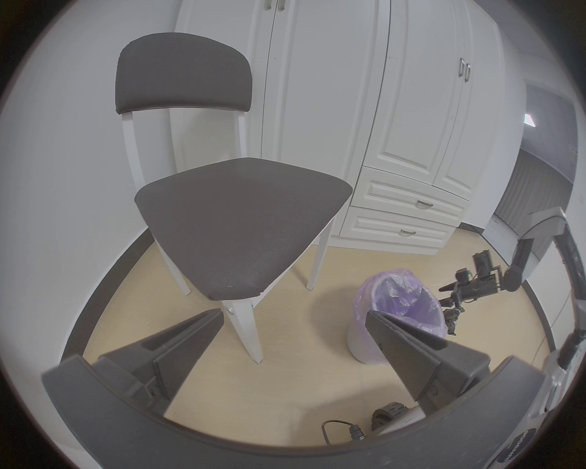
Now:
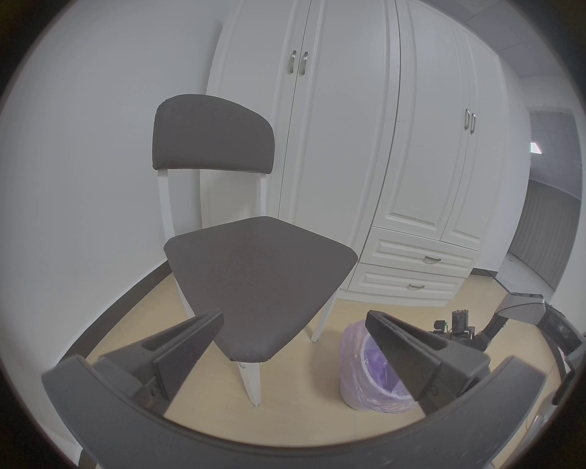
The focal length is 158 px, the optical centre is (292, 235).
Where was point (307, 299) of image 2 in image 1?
[302, 221]
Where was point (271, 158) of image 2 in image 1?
[249, 92]
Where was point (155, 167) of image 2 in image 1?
[118, 111]
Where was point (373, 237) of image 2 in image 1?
[364, 178]
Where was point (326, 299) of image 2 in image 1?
[324, 223]
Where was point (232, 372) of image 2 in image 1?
[228, 332]
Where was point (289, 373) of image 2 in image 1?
[288, 324]
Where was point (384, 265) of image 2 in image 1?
[376, 209]
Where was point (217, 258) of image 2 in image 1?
[193, 194]
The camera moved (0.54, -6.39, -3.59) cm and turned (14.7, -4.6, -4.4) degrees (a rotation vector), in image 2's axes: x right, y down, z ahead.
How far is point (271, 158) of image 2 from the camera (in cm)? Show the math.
In image 1: (249, 92)
Lens distortion: too large to triangulate
Depth ≈ 52.8 cm
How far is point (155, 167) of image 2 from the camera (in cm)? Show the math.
In image 1: (118, 111)
Lens distortion: too large to triangulate
Depth ≈ 27.2 cm
